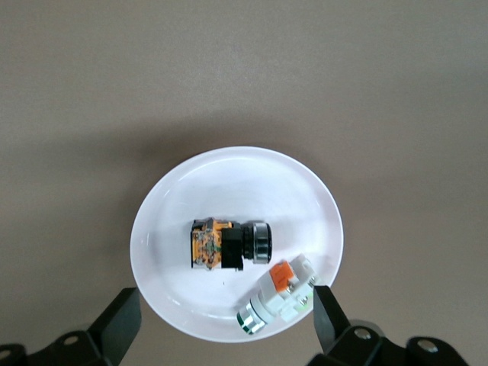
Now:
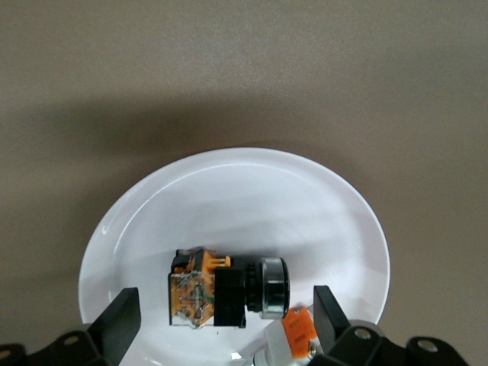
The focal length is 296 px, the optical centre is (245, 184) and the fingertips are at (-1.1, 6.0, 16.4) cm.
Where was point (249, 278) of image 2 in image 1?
[244, 236]
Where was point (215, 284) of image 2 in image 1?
[221, 238]
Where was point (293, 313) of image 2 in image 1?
[277, 266]
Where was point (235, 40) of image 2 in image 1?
[231, 78]
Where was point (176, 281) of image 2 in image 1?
[195, 236]
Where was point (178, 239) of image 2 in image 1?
[195, 211]
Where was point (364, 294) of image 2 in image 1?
[328, 251]
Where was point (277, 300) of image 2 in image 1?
[264, 249]
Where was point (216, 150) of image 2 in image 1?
[218, 149]
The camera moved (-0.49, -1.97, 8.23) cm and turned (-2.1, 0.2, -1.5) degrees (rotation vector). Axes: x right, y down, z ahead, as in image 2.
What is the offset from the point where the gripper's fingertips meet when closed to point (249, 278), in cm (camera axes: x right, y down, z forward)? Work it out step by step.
Same point in image 1: (244, 236)
Lens distortion: small
With the camera's turn undone = (244, 236) rotated by (2.1, -0.2, 1.5) degrees = (242, 225)
Disparity in y = 225 - 278 = -53 px
Pixels from centre = 225 - 184 = 41 px
Depth = (focal length · move down - pixels from centre · move ahead) / disparity = (296 · (-1.97) - 41 · 8.23) / (-53) = (-583.12 - 337.43) / (-53) = -920.55 / (-53) = 17.4 cm
Right of the camera = (x - centre x) · depth / focal length = (249 - 245) · 17.4 / 296 = 0.2 cm
Down from the camera = (y - centre y) · depth / focal length = (278 - 184) · 17.4 / 296 = 5.5 cm
From the fingertips = (right, down, depth) - fingertips = (0.2, 5.5, 17.4) - (-1.1, 6.0, 16.4) = (1.3, -0.5, 1.0) cm
Between the fingers? maybe
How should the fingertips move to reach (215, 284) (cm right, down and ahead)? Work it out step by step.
Same point in image 1: (221, 238)
Lens distortion: small
With the camera's turn undone = (221, 238) rotated by (2.1, -0.2, 1.5) degrees = (219, 226)
Disparity in y = 226 - 284 = -58 px
Pixels from centre = 226 - 184 = 42 px
Depth = (focal length · move down - pixels from centre · move ahead) / disparity = (296 · (-1.97) - 42 · 8.23) / (-58) = (-583.12 - 345.66) / (-58) = -928.78 / (-58) = 16.0 cm
Right of the camera = (x - centre x) · depth / focal length = (215 - 245) · 16.0 / 296 = -1.6 cm
Down from the camera = (y - centre y) · depth / focal length = (284 - 184) · 16.0 / 296 = 5.4 cm
From the fingertips = (right, down, depth) - fingertips = (-1.6, 5.4, 16.0) - (-1.1, 6.0, 16.4) = (-0.5, -0.6, -0.4) cm
Between the fingers? yes
